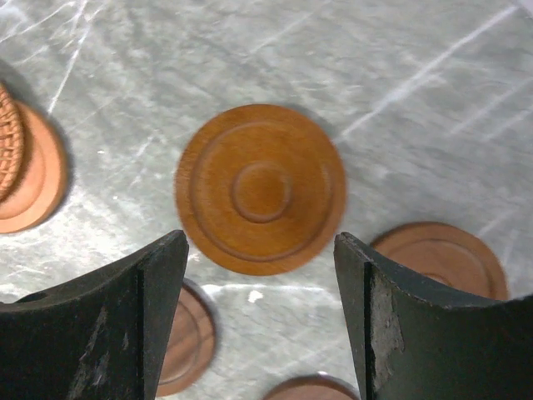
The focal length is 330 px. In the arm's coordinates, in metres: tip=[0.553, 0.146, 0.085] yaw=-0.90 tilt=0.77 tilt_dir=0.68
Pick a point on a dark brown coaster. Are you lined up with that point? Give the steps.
Dark brown coaster: at (261, 181)
Where the gripper would land if lowered vertically: (268, 213)
Gap right in the image ≈ -0.005 m
Gap up in the image ≈ 0.021 m
Image right, in the arm's axes = (cos(yaw), sin(yaw)) = (cos(-0.90), sin(-0.90)) = (0.622, -0.783)
Image up, in the arm's axes = (-sin(yaw), cos(yaw)) = (0.783, 0.622)
Move = gap right * image right + gap up * image up = -0.005 * (0.622, -0.783) + 0.021 * (0.783, 0.622) = (0.013, 0.017) m
Target = tip + move = (0.553, 0.146) + (0.013, 0.017) = (0.566, 0.163) m
Length of the move = sqrt(0.013^2 + 0.017^2) = 0.021 m
Lined up (within 0.02 m)? 0.021 >= 0.02, so no
